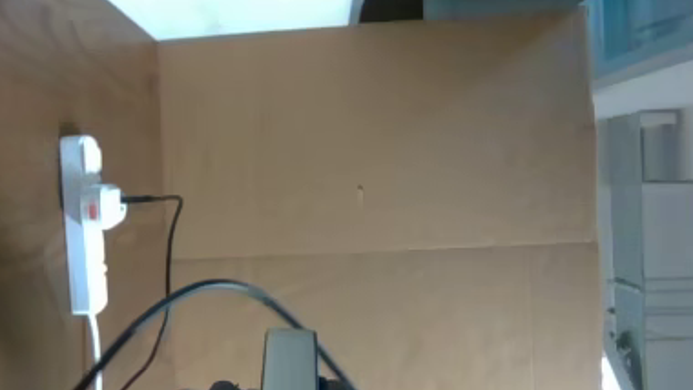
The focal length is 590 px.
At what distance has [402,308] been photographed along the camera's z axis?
1076 millimetres

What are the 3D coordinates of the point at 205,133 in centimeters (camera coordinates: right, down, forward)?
(-26.4, -11.3, 107.7)

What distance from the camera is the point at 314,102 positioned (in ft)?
3.515

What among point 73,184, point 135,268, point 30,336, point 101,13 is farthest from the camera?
point 135,268

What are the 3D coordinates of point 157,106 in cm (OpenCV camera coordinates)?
(-35.2, -16.4, 107.1)

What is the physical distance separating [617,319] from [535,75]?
8.593 ft

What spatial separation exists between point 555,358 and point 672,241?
7.514 ft

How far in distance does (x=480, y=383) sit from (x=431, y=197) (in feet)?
1.117

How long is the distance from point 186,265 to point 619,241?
2.815 m

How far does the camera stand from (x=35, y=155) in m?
0.586

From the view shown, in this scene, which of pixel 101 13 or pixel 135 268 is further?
pixel 135 268

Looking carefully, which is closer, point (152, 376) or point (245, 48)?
point (152, 376)

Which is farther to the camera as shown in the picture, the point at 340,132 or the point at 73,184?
the point at 340,132

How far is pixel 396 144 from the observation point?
3.514 ft

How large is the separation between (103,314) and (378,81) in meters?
0.612

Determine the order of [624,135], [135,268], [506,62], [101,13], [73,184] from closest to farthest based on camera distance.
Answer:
[73,184] < [101,13] < [135,268] < [506,62] < [624,135]

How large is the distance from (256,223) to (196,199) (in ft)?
0.398

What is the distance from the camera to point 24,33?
1.881 feet

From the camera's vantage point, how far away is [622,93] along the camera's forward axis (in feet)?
9.126

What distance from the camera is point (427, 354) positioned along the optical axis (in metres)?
1.074

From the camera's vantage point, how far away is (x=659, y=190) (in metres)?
3.037

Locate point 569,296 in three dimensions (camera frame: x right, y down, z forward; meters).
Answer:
(0.383, 0.177, 1.074)

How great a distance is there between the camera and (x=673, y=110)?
3.124m
